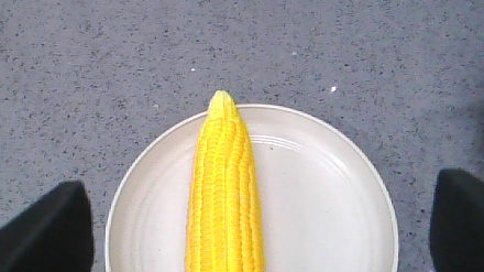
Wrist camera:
EE-frame vertical error the white plate at (328, 242) - down: 18 cm
required lateral move for the white plate at (328, 242) - right
end effector to the white plate at (328, 242) axial - 21 cm
